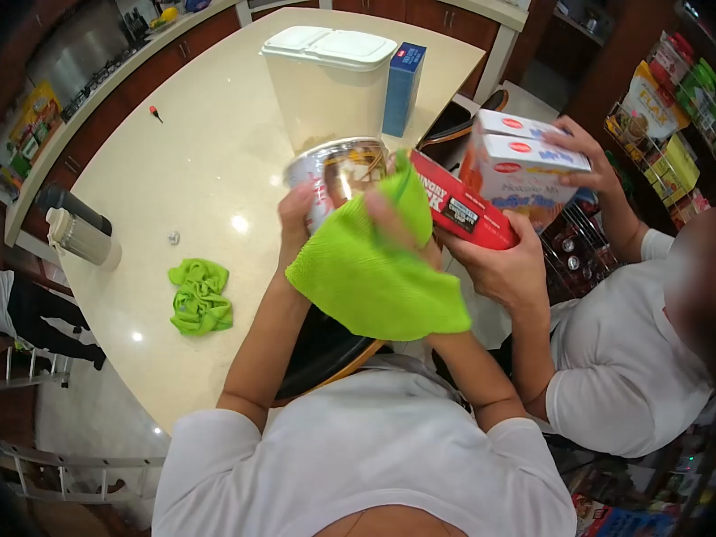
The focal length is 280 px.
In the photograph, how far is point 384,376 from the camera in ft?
1.202

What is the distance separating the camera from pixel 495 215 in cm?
26.1

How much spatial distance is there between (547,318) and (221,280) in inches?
20.48

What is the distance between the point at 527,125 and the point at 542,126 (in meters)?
0.026

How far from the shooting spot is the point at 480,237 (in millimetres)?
264

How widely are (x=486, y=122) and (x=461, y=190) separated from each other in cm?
12.7

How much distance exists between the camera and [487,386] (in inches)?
11.81

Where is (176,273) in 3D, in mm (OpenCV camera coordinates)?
(-347, 11, 442)

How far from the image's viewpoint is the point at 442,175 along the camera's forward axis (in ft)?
0.790

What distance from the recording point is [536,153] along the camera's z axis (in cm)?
26.0

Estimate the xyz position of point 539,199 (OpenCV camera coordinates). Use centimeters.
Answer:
(26.4, -9.9, 32.6)

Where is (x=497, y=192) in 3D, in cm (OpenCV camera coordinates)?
(18.6, -10.1, 32.3)

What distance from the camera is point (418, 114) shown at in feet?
1.938

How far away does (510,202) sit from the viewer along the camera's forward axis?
0.343 metres

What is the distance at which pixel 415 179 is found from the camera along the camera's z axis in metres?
0.201
